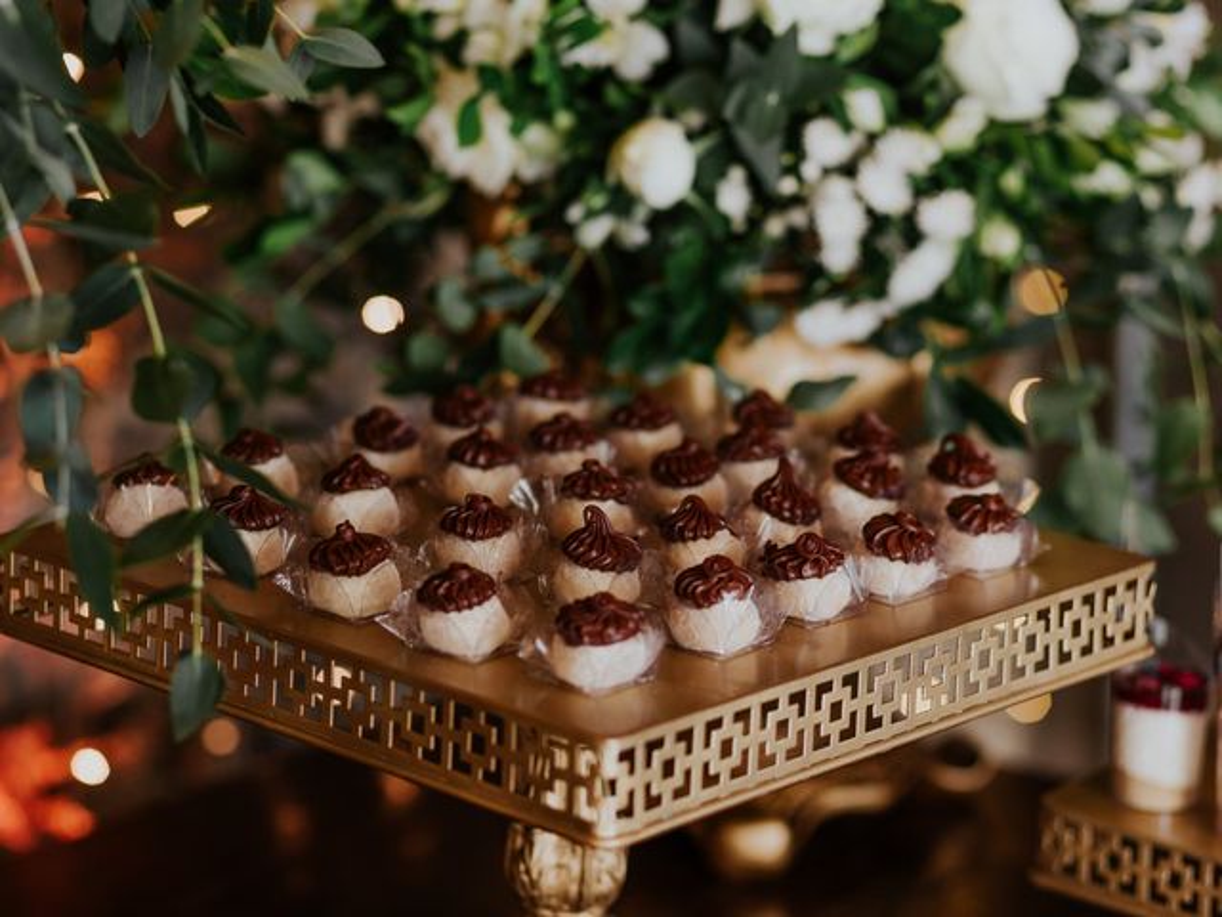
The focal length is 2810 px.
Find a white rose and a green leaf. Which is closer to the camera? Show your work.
White rose: pixel (655, 163), depth ≈ 103.2 cm
Green leaf: pixel (92, 564), depth ≈ 78.8 cm
Comparison: 78.8 < 103.2
Closer: green leaf
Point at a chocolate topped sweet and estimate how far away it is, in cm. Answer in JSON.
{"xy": [598, 621], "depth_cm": 86.2}
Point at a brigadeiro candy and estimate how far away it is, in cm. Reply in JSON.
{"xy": [352, 574], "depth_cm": 91.4}
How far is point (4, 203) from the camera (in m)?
0.779
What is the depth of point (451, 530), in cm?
95.2
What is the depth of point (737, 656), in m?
0.893
